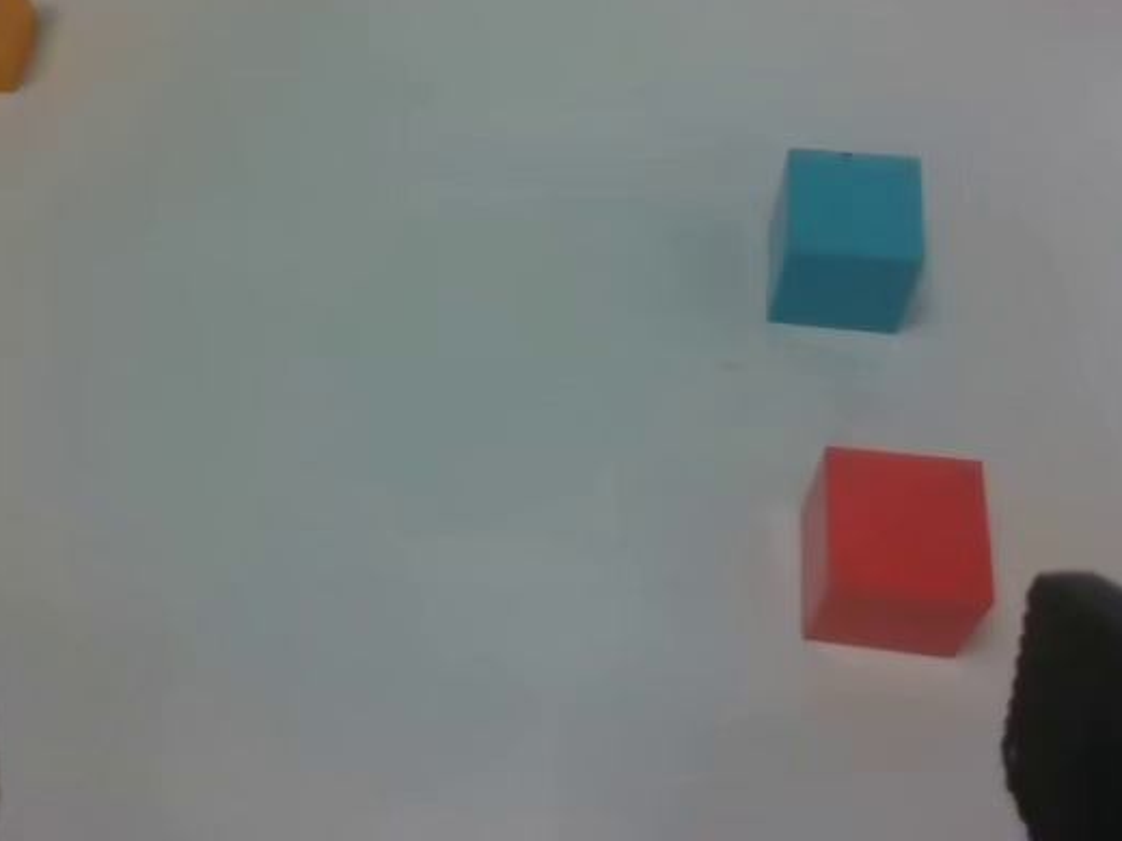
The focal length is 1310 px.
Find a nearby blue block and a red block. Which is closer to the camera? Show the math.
Nearby blue block: at (849, 238), depth ≈ 39.6 cm
Red block: at (896, 546), depth ≈ 33.8 cm
Depths: 33.8 < 39.6
Closer to the camera: red block
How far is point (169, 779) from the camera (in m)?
0.342
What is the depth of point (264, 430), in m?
0.403
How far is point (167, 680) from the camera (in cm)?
35.8
